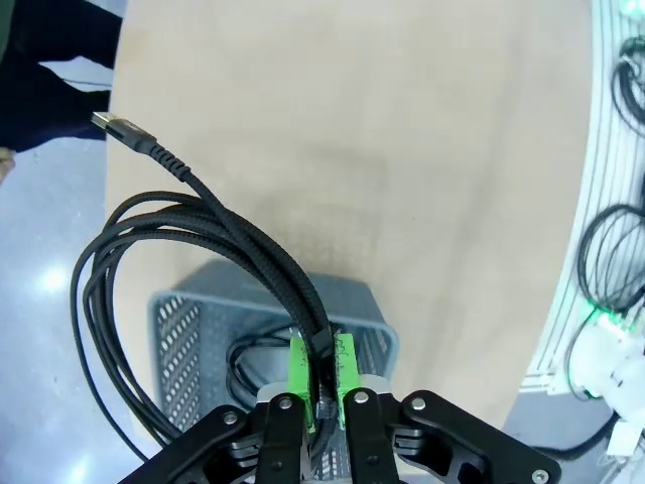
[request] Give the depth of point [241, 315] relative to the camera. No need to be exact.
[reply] 43 cm.
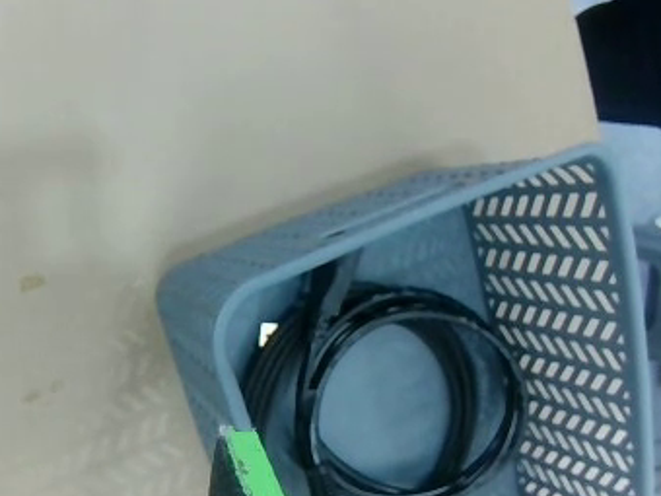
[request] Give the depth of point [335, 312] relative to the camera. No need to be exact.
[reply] 38 cm.
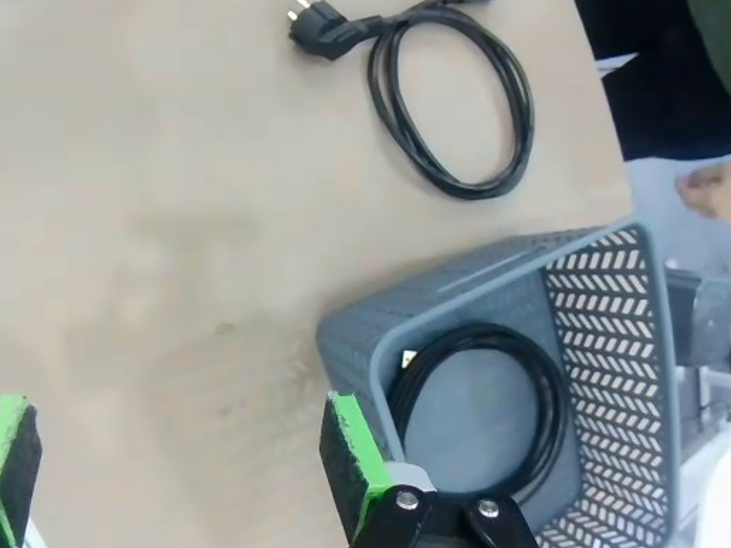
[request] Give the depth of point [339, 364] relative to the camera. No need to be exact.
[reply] 31 cm.
